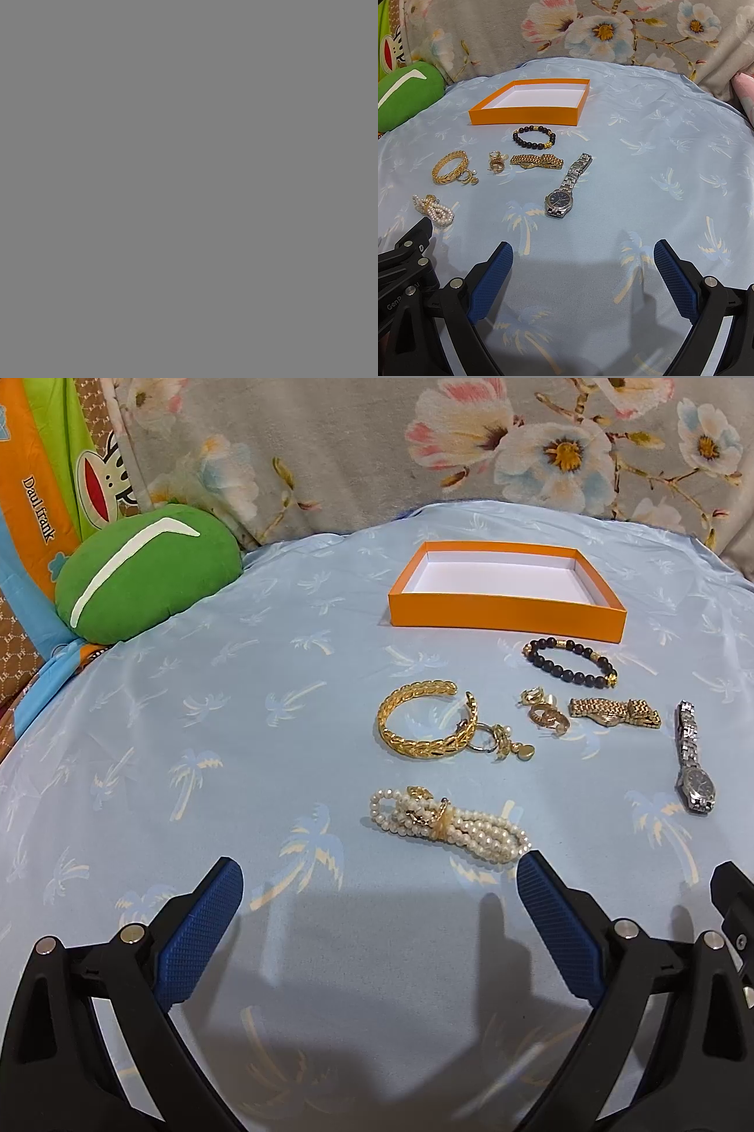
In this picture, how far from the camera is the steel watch near (x=565, y=190) (centimeters)? 18.2 centimeters
Which is nearer to us in this shot, the surface at (x=668, y=282) or the empty orange box near (x=528, y=114)? the surface at (x=668, y=282)
Can you tell how much farther the camera is from the surface at (x=580, y=137) than from the surface at (x=604, y=351) (centimeters)? 17.7 centimeters
What depth would a depth sensor at the camera report for the surface at (x=566, y=153) (centimeters)? 23.2 centimeters
Tell me how far into the scene the surface at (x=465, y=181) sits, measured from the camera. In centimeters, please. 20.1 centimeters
Along the viewing direction, how far away is the surface at (x=524, y=186) (centimeters)? 19.2 centimeters
